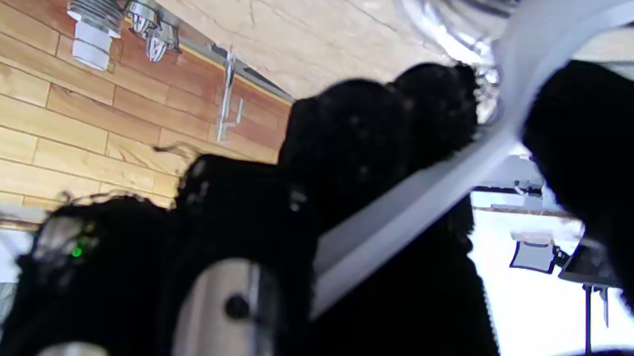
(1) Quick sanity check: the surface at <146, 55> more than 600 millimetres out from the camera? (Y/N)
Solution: N
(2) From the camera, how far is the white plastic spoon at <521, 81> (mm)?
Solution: 87 millimetres
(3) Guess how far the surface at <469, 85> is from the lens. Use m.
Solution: 0.084 metres
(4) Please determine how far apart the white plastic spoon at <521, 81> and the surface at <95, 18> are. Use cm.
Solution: 48.6 centimetres
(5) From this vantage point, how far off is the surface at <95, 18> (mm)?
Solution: 455 millimetres
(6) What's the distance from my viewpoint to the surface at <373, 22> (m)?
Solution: 0.334 metres
